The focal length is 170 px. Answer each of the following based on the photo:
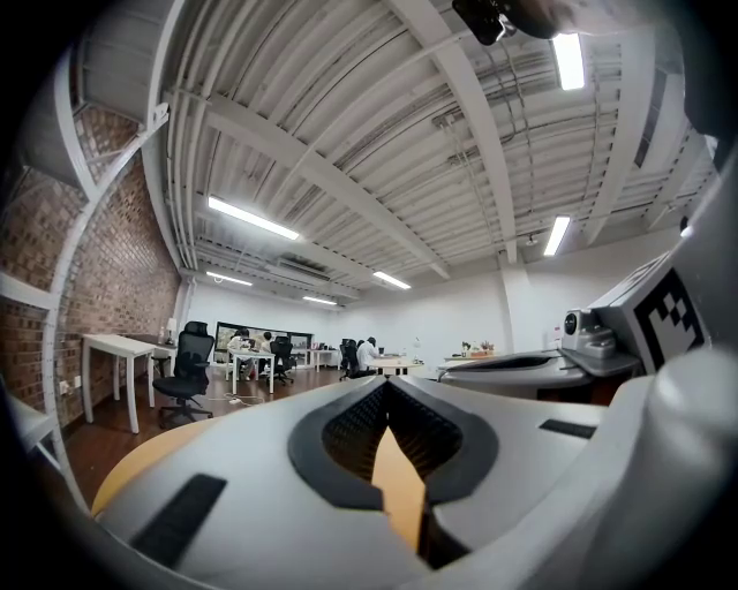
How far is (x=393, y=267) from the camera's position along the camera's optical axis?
4181 millimetres

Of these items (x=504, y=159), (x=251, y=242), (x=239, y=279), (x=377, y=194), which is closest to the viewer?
(x=504, y=159)

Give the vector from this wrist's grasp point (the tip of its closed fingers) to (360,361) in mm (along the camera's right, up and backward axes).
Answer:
(-366, -1283, -3142)

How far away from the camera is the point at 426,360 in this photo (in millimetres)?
3938

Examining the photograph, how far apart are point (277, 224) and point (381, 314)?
3.661 meters

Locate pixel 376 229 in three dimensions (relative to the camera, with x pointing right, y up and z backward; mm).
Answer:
(-37, 1050, -2784)

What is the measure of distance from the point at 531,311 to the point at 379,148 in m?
3.867

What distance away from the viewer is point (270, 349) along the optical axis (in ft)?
10.395

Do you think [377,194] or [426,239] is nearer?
[377,194]

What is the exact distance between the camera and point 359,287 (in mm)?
5229

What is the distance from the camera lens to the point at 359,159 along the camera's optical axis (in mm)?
1585

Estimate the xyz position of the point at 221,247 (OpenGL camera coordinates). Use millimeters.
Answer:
(-3265, 959, -2841)

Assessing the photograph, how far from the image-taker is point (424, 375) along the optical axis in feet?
12.622

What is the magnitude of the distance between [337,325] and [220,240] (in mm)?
3868

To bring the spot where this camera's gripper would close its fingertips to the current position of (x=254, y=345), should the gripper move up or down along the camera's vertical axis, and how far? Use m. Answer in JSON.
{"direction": "down", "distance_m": 0.985}

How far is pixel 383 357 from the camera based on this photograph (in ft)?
10.981

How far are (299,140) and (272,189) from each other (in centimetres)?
82.5

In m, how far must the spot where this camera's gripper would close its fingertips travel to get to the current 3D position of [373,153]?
2.070

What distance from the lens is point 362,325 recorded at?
5100 mm

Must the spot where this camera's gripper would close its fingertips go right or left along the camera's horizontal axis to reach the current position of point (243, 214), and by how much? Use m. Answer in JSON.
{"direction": "left", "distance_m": 1.474}

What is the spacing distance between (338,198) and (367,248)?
1.563 m

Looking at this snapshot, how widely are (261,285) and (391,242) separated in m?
3.505

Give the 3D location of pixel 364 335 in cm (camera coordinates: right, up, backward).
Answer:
(-40.1, -125.5, -497.7)

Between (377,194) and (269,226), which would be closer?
(269,226)

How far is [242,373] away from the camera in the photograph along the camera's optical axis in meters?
2.960

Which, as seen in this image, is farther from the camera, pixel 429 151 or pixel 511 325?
pixel 511 325

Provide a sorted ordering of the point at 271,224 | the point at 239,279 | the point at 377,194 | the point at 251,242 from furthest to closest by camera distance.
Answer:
the point at 239,279, the point at 251,242, the point at 377,194, the point at 271,224
